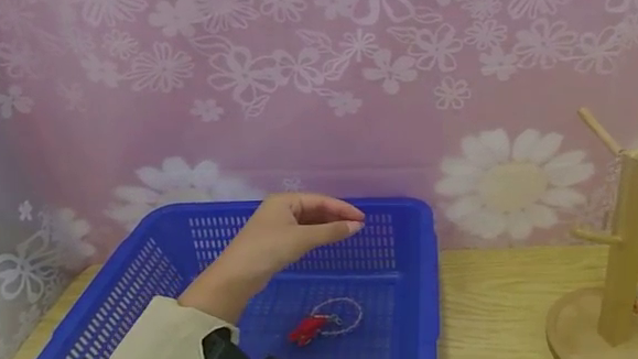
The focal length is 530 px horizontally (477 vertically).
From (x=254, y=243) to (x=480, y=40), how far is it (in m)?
0.290

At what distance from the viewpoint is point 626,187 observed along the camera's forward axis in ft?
1.350

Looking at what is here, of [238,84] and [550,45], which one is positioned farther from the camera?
[238,84]

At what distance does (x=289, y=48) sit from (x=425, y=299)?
29.7 centimetres

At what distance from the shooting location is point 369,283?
66.5 centimetres

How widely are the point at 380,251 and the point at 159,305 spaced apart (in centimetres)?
30.9

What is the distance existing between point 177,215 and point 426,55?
0.380m

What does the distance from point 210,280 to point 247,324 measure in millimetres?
252

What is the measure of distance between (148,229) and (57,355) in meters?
0.172

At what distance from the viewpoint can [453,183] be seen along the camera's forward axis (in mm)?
612

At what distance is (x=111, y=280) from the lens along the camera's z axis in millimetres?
610

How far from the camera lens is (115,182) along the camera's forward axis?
68.1 cm

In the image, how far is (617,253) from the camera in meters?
0.460

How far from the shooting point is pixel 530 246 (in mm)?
674

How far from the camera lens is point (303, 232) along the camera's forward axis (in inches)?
17.30

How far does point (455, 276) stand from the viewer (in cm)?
66.6

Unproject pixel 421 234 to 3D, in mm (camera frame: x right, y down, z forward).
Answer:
(111, 64, 578)

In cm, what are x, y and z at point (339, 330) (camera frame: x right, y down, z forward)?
(2.5, 17.7, 61.3)

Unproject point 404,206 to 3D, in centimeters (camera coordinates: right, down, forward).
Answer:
(9.3, 3.3, 58.2)
